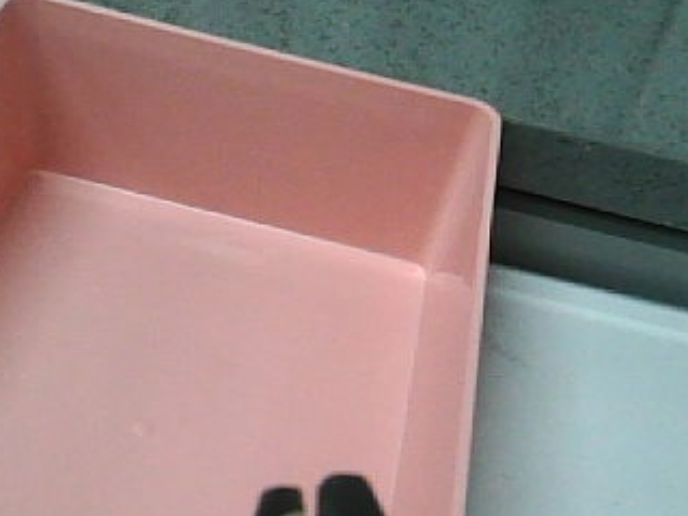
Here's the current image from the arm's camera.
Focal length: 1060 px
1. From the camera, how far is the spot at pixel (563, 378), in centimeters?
Looks like 52.5 centimeters.
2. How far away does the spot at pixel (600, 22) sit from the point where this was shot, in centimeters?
The depth is 60.4 centimeters.
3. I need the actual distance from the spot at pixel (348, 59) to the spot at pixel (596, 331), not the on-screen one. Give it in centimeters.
Best guess: 18.9 centimeters.
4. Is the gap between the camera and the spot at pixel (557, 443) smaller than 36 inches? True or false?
True
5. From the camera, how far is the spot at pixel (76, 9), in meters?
Close to 0.491 meters.
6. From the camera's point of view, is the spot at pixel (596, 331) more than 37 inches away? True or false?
False
